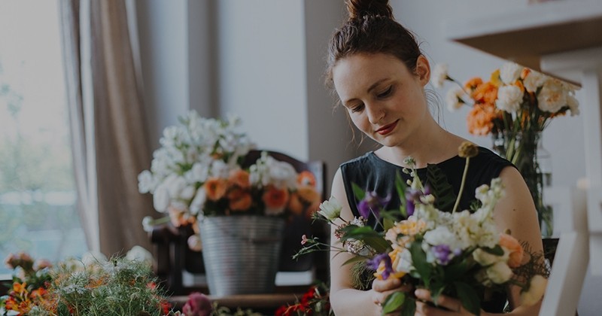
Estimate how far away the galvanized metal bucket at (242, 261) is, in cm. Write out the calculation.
Opposite edges: (199, 229), (284, 229)
Real size ≈ 29.4 cm
Size in pixels = 284 − 199 = 85 px
Focal length ≈ 830 px
Depth = focal length × real size / size in pixels = 830 × 29.4 / 85 = 287.1 cm
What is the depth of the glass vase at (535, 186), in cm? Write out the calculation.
Opposite edges: (492, 134), (552, 236)
Real size ≈ 31.8 cm
Size in pixels = √((552 − 492)² + (236 − 134)²) = 118 px
Depth = focal length × real size / size in pixels = 830 × 31.8 / 118 = 223.7 cm
